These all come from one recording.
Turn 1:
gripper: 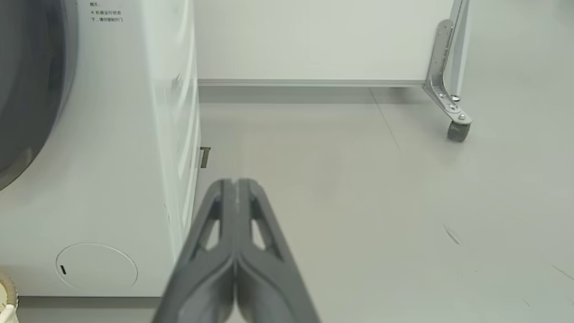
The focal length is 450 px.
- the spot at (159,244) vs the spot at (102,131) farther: the spot at (159,244)
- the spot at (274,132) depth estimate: 107.0 cm
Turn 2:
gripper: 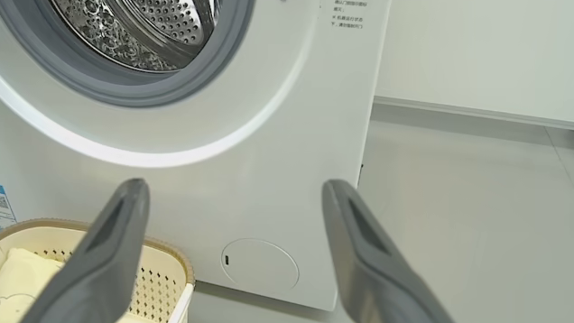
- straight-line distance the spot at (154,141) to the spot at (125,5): 37.4 cm
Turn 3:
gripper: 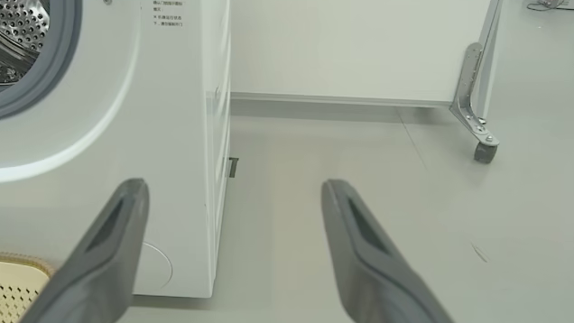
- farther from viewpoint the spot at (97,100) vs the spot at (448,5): the spot at (448,5)
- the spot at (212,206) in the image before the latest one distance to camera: 55.7 cm
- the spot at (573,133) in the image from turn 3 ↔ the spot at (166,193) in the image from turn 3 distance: 116.5 cm
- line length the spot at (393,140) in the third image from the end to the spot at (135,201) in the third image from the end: 71.3 cm
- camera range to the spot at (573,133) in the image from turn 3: 127.0 cm
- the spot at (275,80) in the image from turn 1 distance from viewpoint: 111.4 cm
